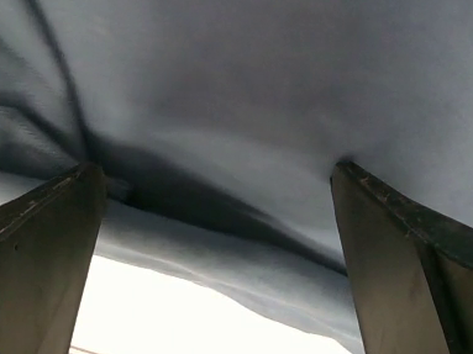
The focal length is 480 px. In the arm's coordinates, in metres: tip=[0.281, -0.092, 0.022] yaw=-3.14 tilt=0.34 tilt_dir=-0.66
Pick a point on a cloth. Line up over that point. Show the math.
Cloth: at (210, 6)
Where the gripper would land: (222, 153)
Gap right in the image: about -0.002 m
Gap up in the image: about 0.052 m
Image right, in the arm's axes = (cos(yaw), sin(yaw)) = (cos(-3.14), sin(-3.14)) = (-1.000, -0.002)
Image up, in the arm's axes = (-sin(yaw), cos(yaw)) = (0.002, -1.000)
Move = gap right * image right + gap up * image up = -0.002 * (-1.000, -0.002) + 0.052 * (0.002, -1.000) = (0.002, -0.052) m
Goal = tip + move = (0.281, -0.092) + (0.002, -0.052) = (0.283, -0.144) m
Length of the move = sqrt(0.002^2 + (-0.052)^2) = 0.052 m
Lined up before the move (within 0.02 m)? 0.052 >= 0.02, so no
